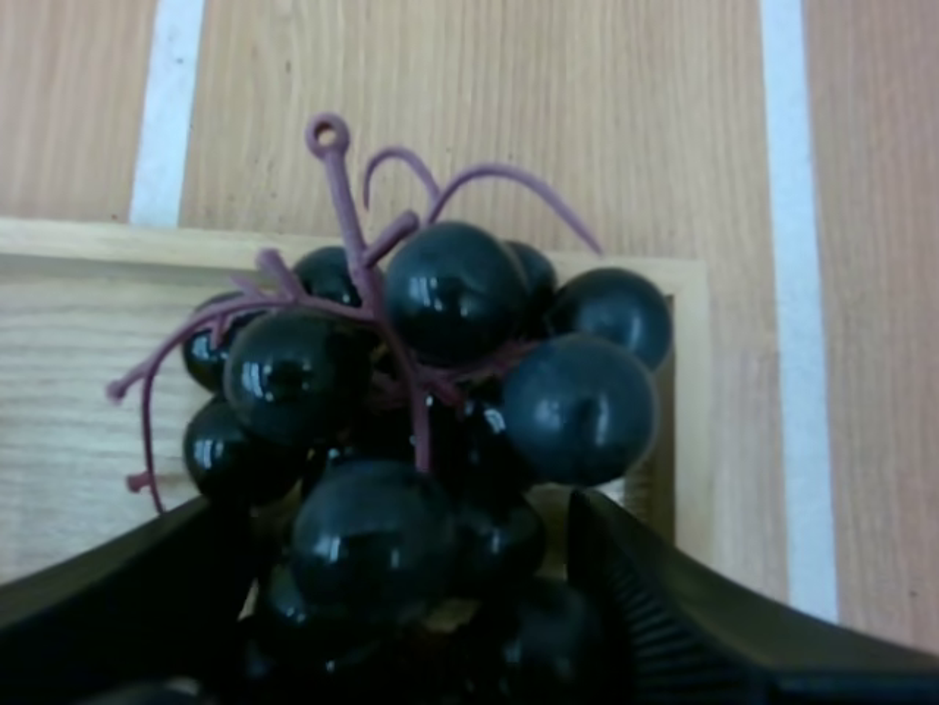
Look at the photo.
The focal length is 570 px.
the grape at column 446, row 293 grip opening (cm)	2.0
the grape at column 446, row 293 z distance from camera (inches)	3.0
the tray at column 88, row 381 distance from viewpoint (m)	0.126
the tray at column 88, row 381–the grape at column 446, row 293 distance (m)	0.098
